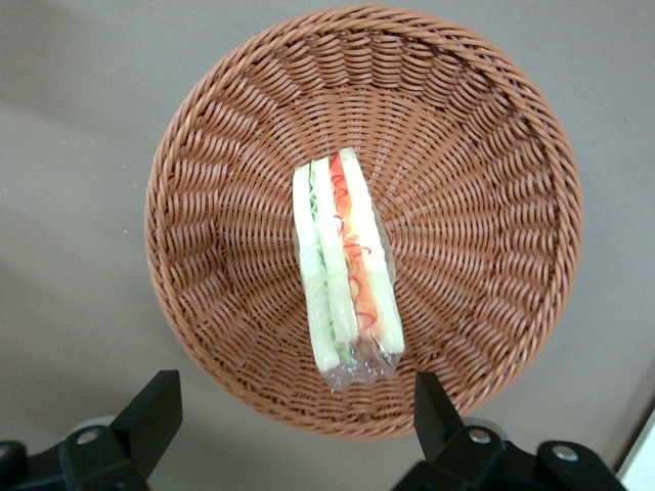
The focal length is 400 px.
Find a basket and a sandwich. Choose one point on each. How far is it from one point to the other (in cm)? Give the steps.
Basket: pixel (461, 225), depth ≈ 29.6 cm
Sandwich: pixel (347, 271), depth ≈ 22.0 cm
Difference in the image plane ≈ 9.3 cm
Depth difference = 29.6 - 22.0 = 7.6 cm
Total distance = √(difference in the image plane² + depth difference²) = √(9.3² + 7.6²) = 12.0 cm
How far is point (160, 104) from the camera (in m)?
0.310
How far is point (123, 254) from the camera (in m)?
0.330
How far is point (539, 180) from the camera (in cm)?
26.2
